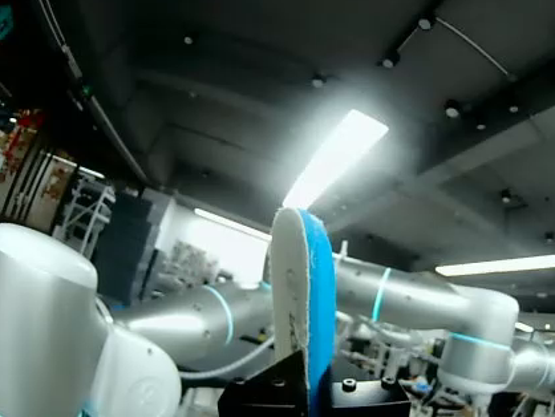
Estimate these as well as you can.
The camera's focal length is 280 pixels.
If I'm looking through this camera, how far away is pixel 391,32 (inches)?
62.4 in
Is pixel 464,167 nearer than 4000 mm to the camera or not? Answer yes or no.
Yes
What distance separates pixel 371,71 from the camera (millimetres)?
1985 mm
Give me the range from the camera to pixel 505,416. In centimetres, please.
205.8 cm
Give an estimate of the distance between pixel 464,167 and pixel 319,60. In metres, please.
1.550 m
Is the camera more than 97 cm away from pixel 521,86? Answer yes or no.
Yes
